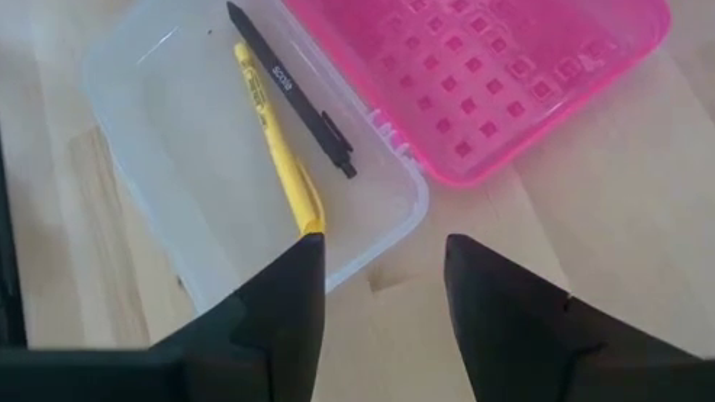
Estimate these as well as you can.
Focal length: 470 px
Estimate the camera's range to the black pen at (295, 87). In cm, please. approximately 27.1 centimetres
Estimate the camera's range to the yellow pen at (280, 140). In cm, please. approximately 26.6 centimetres
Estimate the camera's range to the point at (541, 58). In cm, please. approximately 24.8 centimetres
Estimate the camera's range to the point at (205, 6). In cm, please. approximately 30.7 centimetres
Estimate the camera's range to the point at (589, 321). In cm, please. approximately 6.7 centimetres
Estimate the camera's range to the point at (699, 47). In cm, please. approximately 23.5 centimetres
